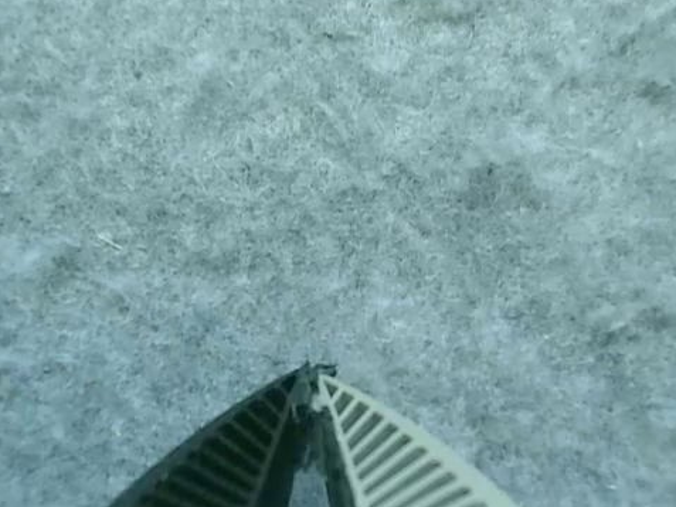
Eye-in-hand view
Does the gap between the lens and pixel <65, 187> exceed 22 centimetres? No.
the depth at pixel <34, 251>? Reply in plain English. 15 centimetres, roughly.
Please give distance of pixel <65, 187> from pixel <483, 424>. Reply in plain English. Best guess: 11 centimetres.
